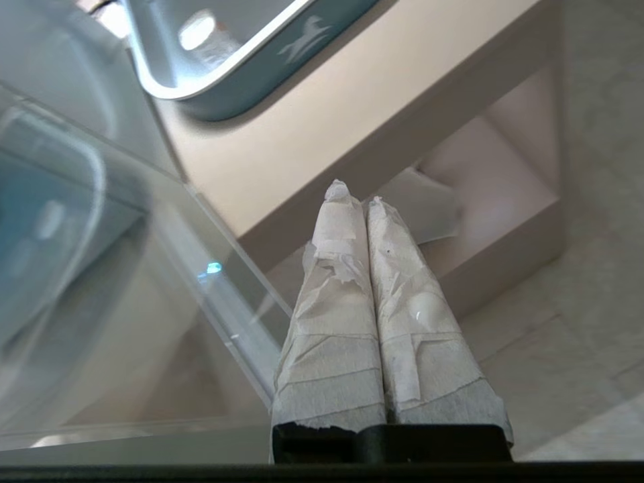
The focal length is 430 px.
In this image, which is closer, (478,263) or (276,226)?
(276,226)

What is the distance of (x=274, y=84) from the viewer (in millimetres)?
480

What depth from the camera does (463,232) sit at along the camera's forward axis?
2.800 feet

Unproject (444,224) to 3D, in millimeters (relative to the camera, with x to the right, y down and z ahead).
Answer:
(234, -33, 829)

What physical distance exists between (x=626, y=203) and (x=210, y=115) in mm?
1090

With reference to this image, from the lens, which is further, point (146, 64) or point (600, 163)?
point (600, 163)

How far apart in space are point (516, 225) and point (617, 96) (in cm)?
68.4

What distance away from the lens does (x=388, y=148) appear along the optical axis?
443 millimetres

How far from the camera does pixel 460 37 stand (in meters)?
0.39

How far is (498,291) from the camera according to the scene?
3.652 feet

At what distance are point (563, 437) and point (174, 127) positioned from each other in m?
1.09

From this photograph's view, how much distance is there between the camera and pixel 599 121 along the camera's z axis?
3.876 ft

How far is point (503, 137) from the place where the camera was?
0.86 metres

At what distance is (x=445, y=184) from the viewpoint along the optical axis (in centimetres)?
89.7

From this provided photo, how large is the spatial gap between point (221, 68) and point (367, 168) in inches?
7.23

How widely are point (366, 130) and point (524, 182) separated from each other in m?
0.54

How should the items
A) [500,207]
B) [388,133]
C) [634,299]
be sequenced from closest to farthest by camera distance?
[388,133], [500,207], [634,299]

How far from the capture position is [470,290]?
3.275 feet

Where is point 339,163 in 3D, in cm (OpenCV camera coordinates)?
(1.7, -7.7, 42.7)

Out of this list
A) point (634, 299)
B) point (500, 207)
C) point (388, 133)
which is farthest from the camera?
point (634, 299)

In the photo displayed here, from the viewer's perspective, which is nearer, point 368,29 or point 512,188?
point 368,29

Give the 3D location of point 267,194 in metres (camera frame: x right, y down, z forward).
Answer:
(-0.056, -0.049, 0.450)

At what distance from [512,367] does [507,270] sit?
29.2cm
